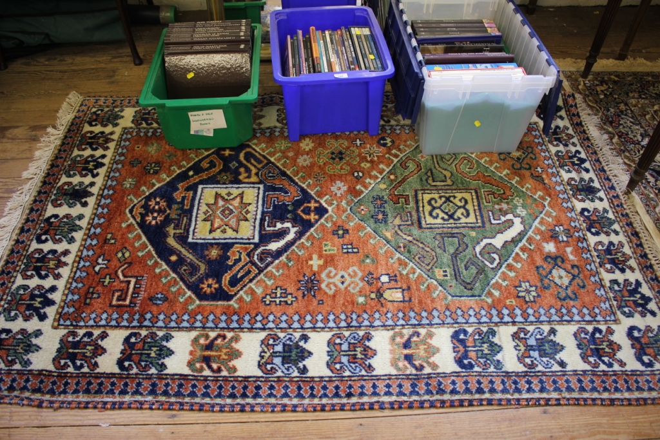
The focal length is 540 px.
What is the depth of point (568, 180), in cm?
175.3
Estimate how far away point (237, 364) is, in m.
1.40
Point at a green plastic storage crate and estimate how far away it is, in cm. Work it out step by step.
Position in the image: (185, 106)
Endpoints: (140, 104), (251, 106)
Apparent size = √((251 - 140)² + (106 - 104)²) = 111 px
Physical size ≈ 35.3 cm
Distance from the camera = focal length × physical size / apparent size = 540 × 35.3 / 111 = 171.7 cm
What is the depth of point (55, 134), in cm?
188.3
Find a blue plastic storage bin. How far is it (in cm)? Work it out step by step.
Position in the image: (329, 87)
Endpoints: (307, 8), (347, 130)
Apparent size = √((347 - 307)² + (130 - 8)²) = 128 px
Physical size ≈ 41.6 cm
Distance from the camera = focal length × physical size / apparent size = 540 × 41.6 / 128 = 175.5 cm
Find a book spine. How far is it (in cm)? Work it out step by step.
Position in the image: (314, 49)
Endpoints: (311, 26), (318, 71)
Apparent size = √((318 - 311)² + (71 - 26)²) = 46 px
Physical size ≈ 15.0 cm
Distance from the camera = focal length × physical size / apparent size = 540 × 15.0 / 46 = 176.1 cm
